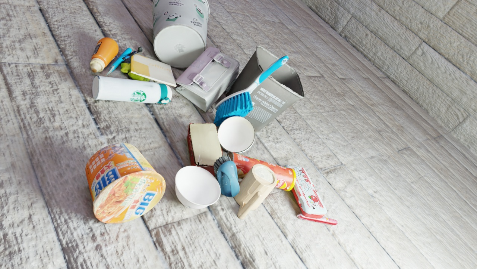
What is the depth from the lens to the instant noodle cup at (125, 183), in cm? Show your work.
Edges: (87, 183), (165, 183)
Actual span parallel to the image plane ≈ 16.5 cm
Span in pixels = 165 - 87 = 78 px
Focal length ≈ 340 px
Distance = focal length · actual span / span in pixels = 340 · 16.5 / 78 = 71.9 cm
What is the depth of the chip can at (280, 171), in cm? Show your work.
Edges: (227, 154), (295, 174)
Actual span parallel to the image plane ≈ 21.0 cm
Span in pixels = √((295 - 227)² + (174 - 154)²) = 71 px
Distance = focal length · actual span / span in pixels = 340 · 21.0 / 71 = 100.6 cm
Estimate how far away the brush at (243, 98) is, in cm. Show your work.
Edges: (216, 111), (288, 59)
Actual span parallel to the image plane ≈ 27.5 cm
Span in pixels = √((288 - 216)² + (111 - 59)²) = 89 px
Distance = focal length · actual span / span in pixels = 340 · 27.5 / 89 = 105.1 cm
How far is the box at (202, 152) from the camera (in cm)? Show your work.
Edges: (205, 123), (213, 175)
Actual span parallel to the image plane ≈ 14.7 cm
Span in pixels = √((213 - 205)² + (175 - 123)²) = 53 px
Distance = focal length · actual span / span in pixels = 340 · 14.7 / 53 = 94.3 cm
